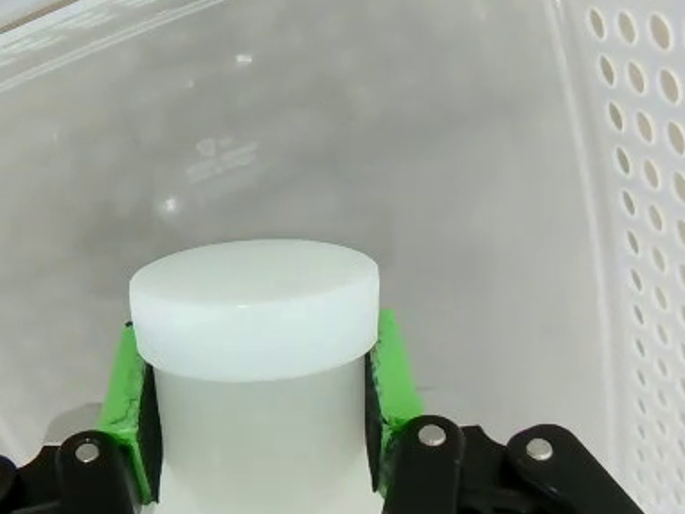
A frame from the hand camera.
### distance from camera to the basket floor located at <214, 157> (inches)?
about 6.0 in

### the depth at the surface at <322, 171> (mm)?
about 159 mm

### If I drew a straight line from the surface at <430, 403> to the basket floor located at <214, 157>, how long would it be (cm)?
about 9.9 cm

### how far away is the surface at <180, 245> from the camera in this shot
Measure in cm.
about 16.0 cm

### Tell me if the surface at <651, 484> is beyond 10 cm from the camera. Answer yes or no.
yes

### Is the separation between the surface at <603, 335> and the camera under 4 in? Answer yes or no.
no

